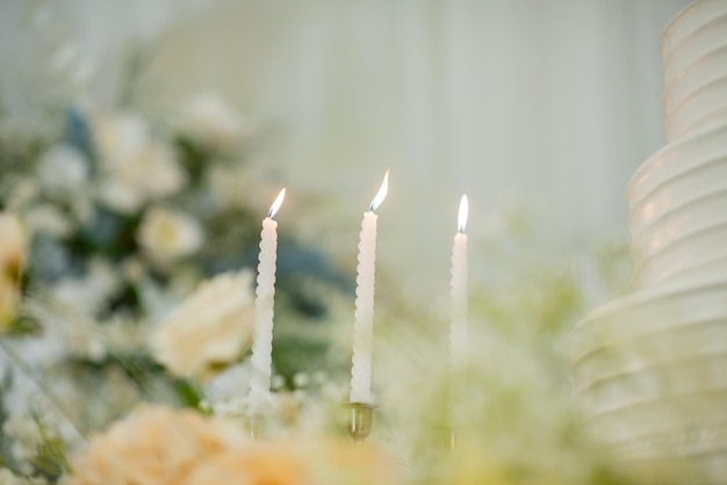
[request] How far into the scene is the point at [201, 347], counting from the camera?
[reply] The camera is 1.80 m from the point at [201, 347].
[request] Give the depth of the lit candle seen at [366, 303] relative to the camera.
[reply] I'd say 1.22 m.
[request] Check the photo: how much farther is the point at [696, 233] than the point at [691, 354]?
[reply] The point at [696, 233] sits 0.44 m further back.
